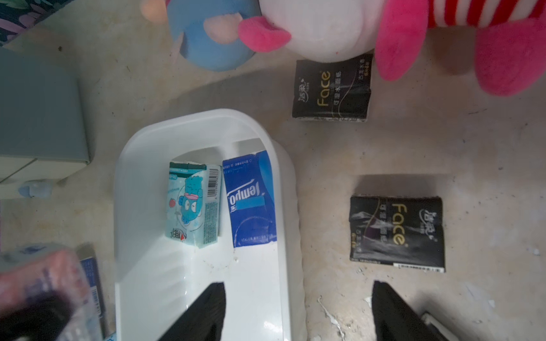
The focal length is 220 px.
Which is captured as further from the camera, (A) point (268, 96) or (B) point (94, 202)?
(B) point (94, 202)

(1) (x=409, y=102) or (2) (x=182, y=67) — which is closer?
(1) (x=409, y=102)

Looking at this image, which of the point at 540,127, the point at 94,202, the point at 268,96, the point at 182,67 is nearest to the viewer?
the point at 540,127

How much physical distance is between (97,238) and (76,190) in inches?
3.16

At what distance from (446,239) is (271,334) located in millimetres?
171

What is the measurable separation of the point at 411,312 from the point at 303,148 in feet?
0.475

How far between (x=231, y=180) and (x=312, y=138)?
0.263 feet

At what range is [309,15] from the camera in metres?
0.128

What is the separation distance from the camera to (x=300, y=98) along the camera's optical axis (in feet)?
0.589

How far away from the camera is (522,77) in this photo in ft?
0.323

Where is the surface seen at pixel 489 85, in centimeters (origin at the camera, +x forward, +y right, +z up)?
(11.1, 12.0, 4.4)

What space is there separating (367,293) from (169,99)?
0.285m

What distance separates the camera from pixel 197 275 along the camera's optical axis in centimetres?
24.0

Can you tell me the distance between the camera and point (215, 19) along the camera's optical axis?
0.167 metres

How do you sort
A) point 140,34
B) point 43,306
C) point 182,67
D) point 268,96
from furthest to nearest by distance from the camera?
point 140,34 → point 182,67 → point 268,96 → point 43,306

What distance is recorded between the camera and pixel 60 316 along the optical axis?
0.105m

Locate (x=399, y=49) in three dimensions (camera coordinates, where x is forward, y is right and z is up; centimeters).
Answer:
(11.8, 7.2, 6.4)

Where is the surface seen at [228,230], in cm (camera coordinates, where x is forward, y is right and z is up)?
(22.7, -4.5, -5.8)

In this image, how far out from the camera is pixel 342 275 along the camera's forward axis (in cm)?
18.0

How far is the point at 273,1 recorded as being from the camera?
0.141m

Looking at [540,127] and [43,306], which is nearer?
[43,306]

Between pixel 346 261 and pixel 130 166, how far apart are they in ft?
0.666

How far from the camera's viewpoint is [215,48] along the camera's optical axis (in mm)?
182
